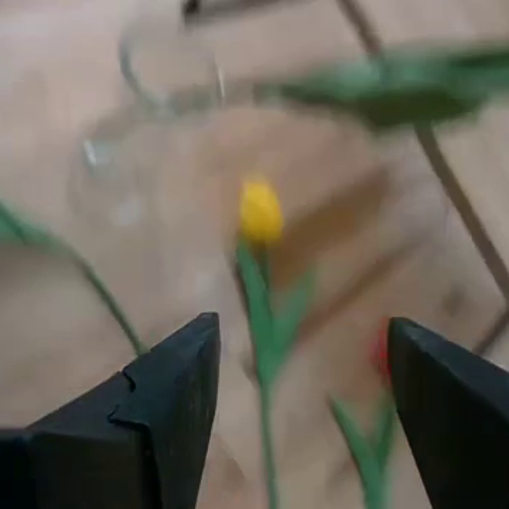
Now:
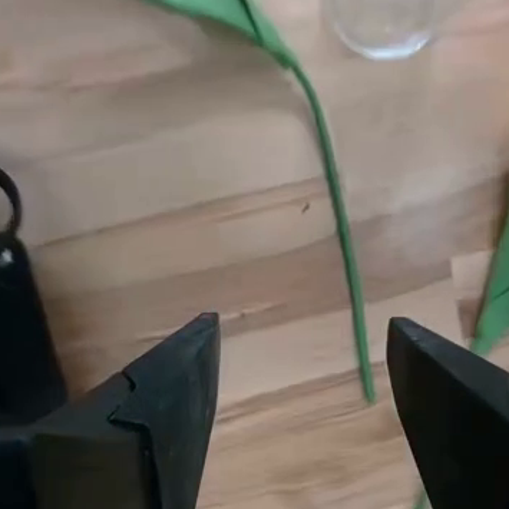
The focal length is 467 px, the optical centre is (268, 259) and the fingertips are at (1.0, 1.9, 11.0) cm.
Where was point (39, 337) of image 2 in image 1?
out of view
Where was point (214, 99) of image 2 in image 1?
[2, 287]
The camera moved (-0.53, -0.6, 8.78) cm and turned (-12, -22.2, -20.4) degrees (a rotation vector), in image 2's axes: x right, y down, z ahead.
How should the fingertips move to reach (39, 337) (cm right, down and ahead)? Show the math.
In image 1: out of view, so can't triangulate
Depth by eye ≈ 19.5 cm
Right of the camera = (x - centre x) · depth / focal length = (39 - 268) · 19.5 / 467 = -9.6 cm
Down from the camera = (y - centre y) · depth / focal length = (337 - 259) · 19.5 / 467 = 3.3 cm
Offset = (right, down, depth) - fingertips = (-9.6, 3.3, 19.5) - (1.0, 1.9, 11.0) = (-10.6, 1.4, 8.5) cm
Is that point where the fingertips would close? no
